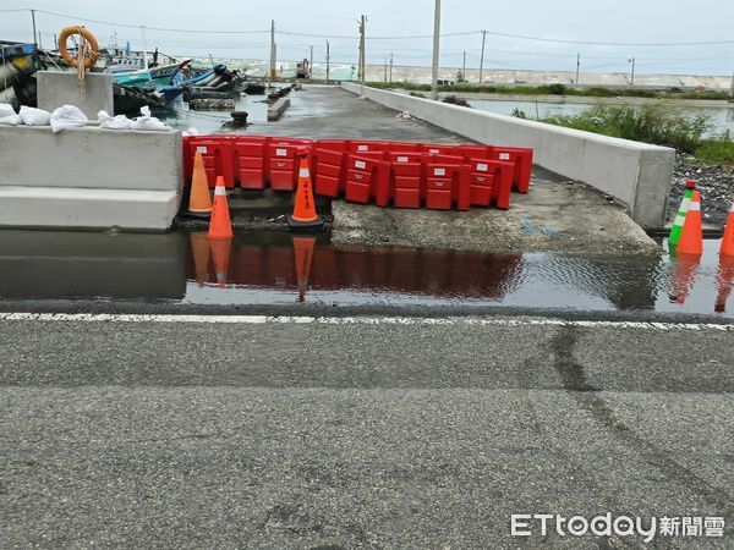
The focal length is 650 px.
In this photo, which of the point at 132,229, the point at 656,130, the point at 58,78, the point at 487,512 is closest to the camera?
the point at 487,512

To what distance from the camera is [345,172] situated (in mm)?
9062

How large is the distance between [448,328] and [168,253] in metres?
3.58

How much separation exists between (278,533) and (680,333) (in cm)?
399

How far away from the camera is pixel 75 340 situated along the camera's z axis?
4785 millimetres

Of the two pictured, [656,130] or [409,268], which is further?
[656,130]

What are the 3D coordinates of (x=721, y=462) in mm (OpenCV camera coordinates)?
(1867, 990, 3412)

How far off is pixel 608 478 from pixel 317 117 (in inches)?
939

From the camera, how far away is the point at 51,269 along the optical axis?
21.4 feet

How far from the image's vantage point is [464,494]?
3.07m

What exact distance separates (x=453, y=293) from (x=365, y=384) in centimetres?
224

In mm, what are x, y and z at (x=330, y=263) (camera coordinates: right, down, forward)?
(-398, -128, 7137)

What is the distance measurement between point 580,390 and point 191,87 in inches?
1786

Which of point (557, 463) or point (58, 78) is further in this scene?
point (58, 78)

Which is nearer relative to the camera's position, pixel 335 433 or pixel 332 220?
pixel 335 433

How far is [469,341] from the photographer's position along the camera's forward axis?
197 inches

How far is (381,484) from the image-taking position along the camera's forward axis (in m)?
3.12

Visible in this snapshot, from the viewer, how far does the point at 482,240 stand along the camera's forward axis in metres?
8.23

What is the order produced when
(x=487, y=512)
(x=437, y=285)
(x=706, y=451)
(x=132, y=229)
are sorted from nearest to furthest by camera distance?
1. (x=487, y=512)
2. (x=706, y=451)
3. (x=437, y=285)
4. (x=132, y=229)

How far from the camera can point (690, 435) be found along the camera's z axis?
144 inches

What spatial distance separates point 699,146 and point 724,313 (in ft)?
45.7

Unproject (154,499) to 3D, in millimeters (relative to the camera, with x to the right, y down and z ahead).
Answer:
(-969, 1025, 2955)

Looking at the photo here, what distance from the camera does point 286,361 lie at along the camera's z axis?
455 centimetres
